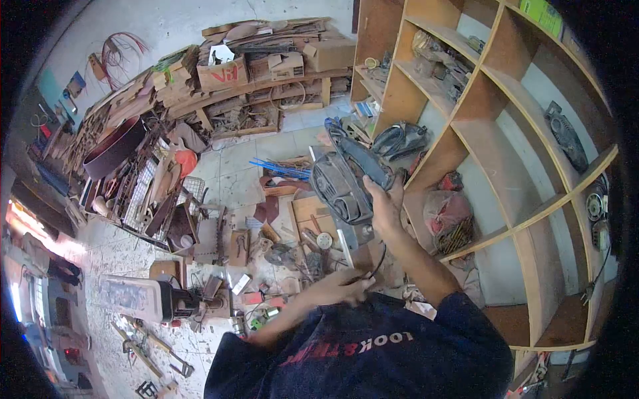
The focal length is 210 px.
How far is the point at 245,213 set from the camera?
163.0cm

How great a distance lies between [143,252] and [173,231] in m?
0.930

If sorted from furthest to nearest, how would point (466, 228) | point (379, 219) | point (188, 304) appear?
point (466, 228) > point (188, 304) > point (379, 219)

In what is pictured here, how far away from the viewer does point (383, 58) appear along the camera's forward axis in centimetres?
93.0

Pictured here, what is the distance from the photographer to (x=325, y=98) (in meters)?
1.960

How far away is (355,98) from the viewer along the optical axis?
120.8 centimetres

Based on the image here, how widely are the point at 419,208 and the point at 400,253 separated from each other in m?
0.669

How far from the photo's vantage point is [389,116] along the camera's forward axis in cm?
96.9

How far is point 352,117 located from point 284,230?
1.001m

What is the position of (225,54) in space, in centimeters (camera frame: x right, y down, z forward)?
(-72.3, -128.8, 123.4)

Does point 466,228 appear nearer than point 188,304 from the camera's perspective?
No

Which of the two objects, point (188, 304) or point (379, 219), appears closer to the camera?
point (379, 219)

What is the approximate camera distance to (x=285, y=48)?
1.475m

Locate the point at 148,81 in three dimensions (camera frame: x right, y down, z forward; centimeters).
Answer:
(-147.0, -114.1, 111.0)

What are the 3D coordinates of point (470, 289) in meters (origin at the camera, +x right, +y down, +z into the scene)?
(0.801, 0.411, 0.737)

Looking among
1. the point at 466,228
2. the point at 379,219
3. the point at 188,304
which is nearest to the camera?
the point at 379,219

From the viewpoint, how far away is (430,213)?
86.6 centimetres

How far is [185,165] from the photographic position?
896mm

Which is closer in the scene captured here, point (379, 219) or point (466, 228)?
point (379, 219)

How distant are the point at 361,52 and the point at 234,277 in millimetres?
1743

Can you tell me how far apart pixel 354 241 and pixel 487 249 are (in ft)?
2.723

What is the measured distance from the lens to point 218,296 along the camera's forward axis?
4.277 ft

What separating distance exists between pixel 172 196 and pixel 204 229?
2.140 ft
